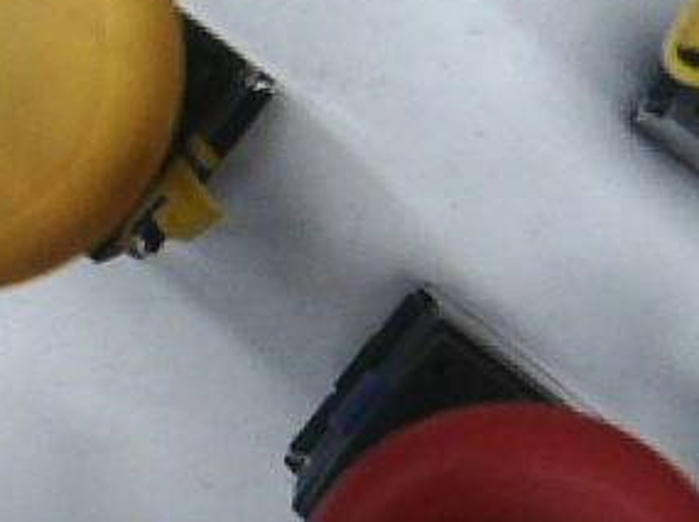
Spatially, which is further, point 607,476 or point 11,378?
point 11,378

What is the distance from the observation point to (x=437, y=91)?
16.7 cm

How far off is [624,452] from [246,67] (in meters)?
0.065

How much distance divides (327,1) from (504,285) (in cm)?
4.7

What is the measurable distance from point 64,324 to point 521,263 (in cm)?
6.5

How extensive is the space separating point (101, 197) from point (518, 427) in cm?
3.8

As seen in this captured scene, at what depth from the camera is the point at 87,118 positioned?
94mm

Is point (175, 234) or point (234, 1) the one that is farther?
point (234, 1)

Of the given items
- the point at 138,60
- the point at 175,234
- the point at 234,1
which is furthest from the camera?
the point at 234,1

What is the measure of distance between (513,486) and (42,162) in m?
0.045

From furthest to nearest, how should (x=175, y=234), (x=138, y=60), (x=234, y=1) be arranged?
(x=234, y=1)
(x=175, y=234)
(x=138, y=60)

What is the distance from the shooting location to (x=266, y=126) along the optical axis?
0.168 metres

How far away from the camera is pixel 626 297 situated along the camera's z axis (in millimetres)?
169

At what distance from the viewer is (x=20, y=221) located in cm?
9.5

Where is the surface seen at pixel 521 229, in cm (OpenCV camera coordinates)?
(2.4, -0.4, 16.8)

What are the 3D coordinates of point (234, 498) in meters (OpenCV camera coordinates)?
(-0.017, 0.034, 0.173)

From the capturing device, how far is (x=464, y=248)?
16.9 cm

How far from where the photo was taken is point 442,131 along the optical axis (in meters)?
0.167

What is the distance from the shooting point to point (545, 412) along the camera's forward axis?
9.9 cm

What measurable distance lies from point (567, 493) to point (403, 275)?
7.6 centimetres

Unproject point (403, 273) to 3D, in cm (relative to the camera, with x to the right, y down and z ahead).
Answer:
(0.8, 0.2, 16.9)

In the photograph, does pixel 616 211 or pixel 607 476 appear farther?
pixel 616 211

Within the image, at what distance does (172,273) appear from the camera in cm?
17.0
